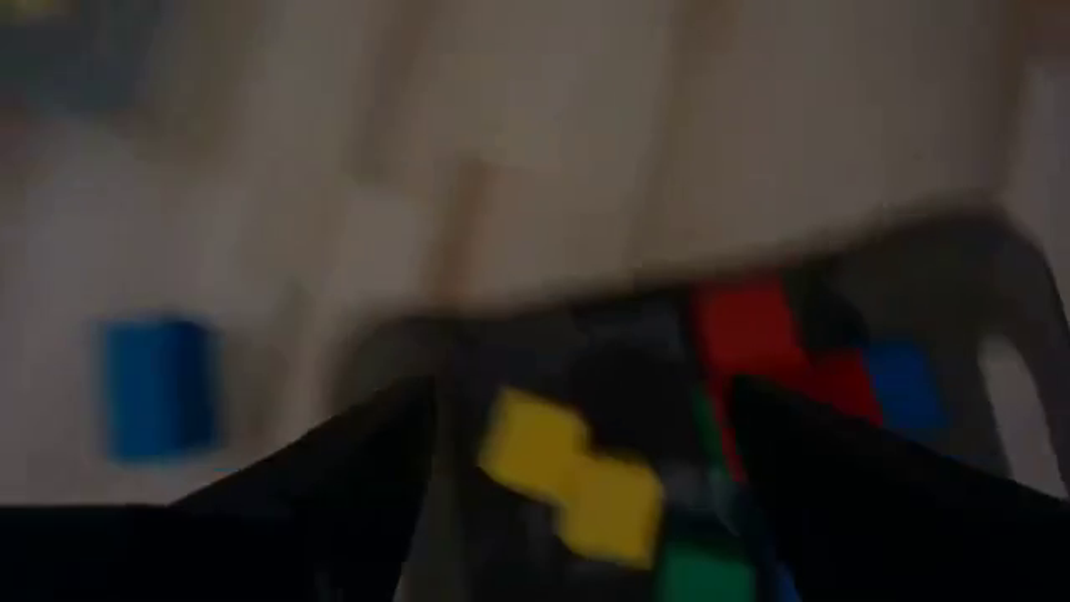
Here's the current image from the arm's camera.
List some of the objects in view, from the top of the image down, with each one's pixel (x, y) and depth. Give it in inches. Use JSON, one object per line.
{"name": "gray blurry object", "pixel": [82, 56], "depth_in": 10.5}
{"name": "blue block", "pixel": [159, 383], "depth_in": 8.6}
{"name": "green block", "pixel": [709, 430], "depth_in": 8.5}
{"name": "yellow block", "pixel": [532, 443], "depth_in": 7.6}
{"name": "yellow block", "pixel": [612, 507], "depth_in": 7.5}

